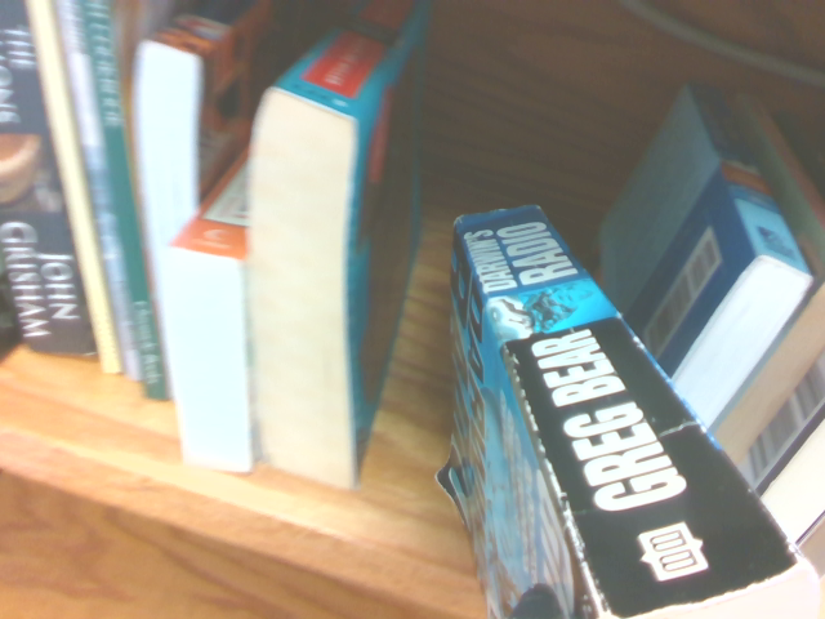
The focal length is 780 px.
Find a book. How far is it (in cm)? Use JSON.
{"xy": [333, 154], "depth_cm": 21.8}
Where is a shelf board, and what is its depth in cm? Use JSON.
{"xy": [81, 432], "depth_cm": 27.1}
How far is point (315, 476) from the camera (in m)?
0.28
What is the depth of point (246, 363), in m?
0.25
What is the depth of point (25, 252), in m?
0.27
